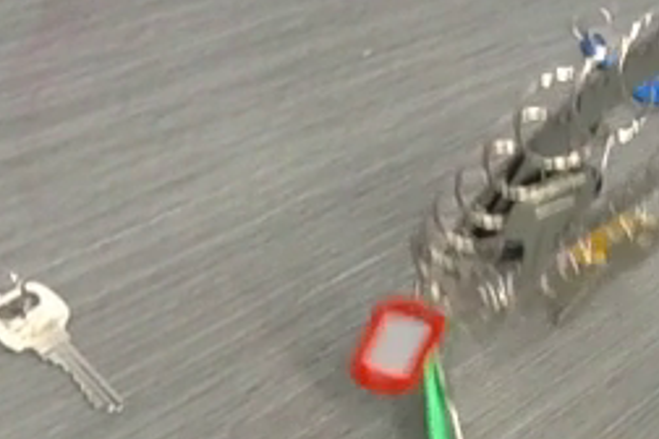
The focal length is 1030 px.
If the plain silver key located at [24, 317] must leave the photo by the nearest side, which way does it travel, right or left? Left
If the plain silver key located at [24, 317] and the red tag located at [404, 330] swapped places, which way would the plain silver key located at [24, 317] have to move across the image, left or right? Right
